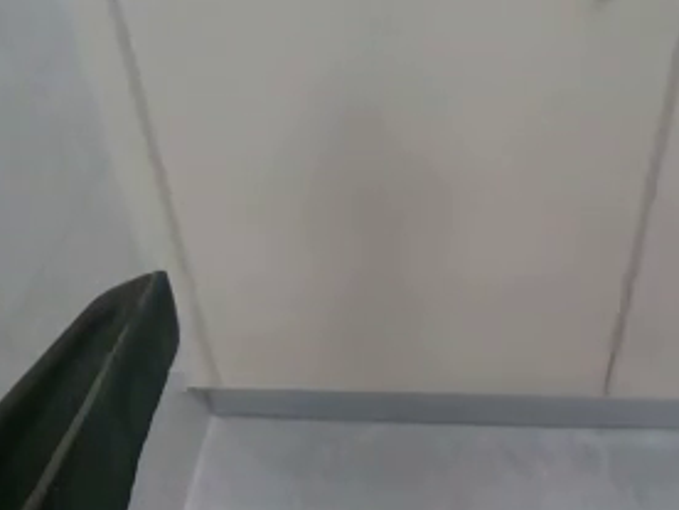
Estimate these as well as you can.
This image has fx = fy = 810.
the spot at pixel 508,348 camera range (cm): 74.8
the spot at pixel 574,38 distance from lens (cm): 55.4
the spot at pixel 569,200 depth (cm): 63.5
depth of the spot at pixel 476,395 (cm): 79.8
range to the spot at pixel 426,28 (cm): 56.4
